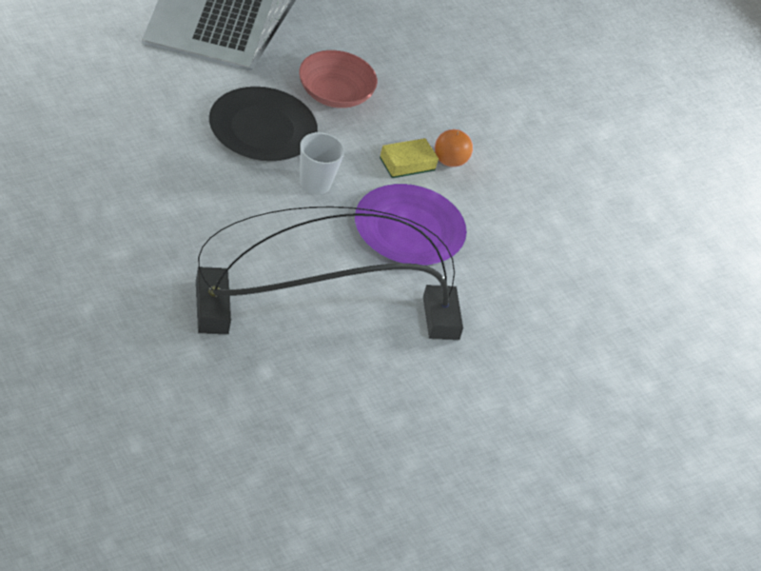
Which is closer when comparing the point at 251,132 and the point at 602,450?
the point at 602,450

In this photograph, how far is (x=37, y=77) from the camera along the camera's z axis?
4.072m

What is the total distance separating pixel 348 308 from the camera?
378.9 centimetres

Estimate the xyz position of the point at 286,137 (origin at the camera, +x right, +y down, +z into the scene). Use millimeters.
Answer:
(-187, -295, 4073)

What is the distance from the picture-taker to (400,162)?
4.036 metres

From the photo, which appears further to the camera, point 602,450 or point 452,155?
point 452,155

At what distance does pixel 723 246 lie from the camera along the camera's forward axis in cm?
408.3

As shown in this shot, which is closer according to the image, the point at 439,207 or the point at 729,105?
the point at 439,207

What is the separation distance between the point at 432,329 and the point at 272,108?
2.154 ft

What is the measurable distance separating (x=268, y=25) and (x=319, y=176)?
0.438 m

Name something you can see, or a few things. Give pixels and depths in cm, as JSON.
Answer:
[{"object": "plate", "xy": [403, 237], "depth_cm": 393.7}]

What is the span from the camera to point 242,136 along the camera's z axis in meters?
4.052

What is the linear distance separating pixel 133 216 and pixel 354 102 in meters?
0.545

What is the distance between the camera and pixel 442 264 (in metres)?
3.717

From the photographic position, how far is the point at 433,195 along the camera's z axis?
401.4cm

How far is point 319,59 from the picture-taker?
4213mm

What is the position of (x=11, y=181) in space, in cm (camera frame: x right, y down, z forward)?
(-69.7, -19.7, 386.3)

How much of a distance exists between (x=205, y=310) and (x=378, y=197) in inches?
19.51
